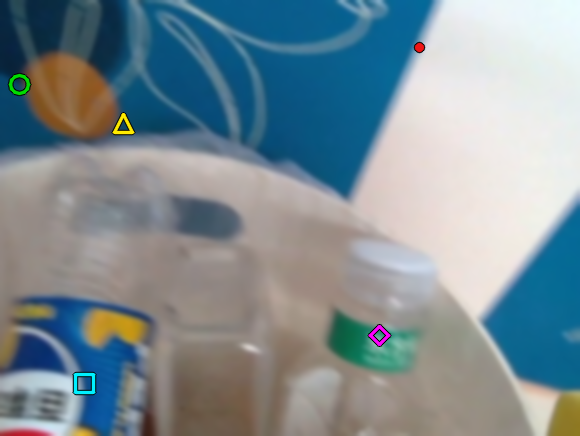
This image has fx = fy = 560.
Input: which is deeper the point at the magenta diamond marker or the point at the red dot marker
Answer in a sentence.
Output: The point at the red dot marker is the more distant one.
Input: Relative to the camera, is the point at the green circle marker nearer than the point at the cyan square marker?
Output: nope
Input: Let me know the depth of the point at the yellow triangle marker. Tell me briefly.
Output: Approximately 350mm.
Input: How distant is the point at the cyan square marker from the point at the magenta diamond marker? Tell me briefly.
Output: approx 118mm
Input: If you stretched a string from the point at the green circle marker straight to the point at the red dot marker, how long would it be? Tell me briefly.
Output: Approximately 243mm.
